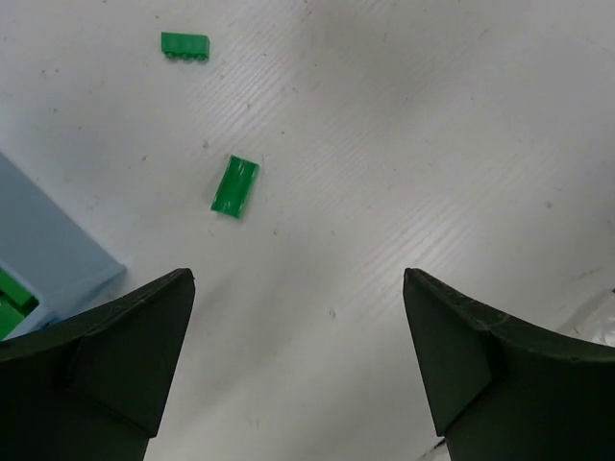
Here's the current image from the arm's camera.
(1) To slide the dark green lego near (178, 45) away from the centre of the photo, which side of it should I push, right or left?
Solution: right
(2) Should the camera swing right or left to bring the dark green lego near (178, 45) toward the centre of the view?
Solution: left
